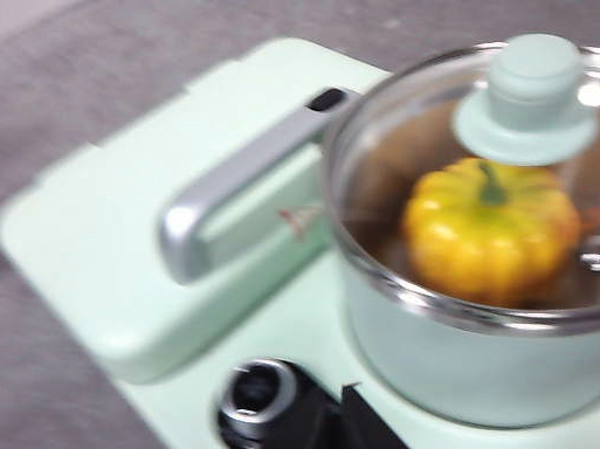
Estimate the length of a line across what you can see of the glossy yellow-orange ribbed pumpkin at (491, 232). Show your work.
Actual size ~ 8.3 cm
Endpoints: (403, 218), (576, 246)
Size in pixels = sqrt((576 - 403)**2 + (246 - 218)**2) = 175 px
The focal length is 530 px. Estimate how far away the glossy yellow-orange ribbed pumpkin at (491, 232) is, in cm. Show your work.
Depth = focal length * actual size / size in pixels = 530 * 8.3 / 175 = 25.1 cm
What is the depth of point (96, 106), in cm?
55.1
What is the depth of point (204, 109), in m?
0.368
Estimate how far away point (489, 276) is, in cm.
24.3
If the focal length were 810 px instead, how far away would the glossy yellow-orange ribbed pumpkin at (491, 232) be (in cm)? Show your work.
Depth = focal length * actual size / size in pixels = 810 * 8.3 / 175 = 38.4 cm
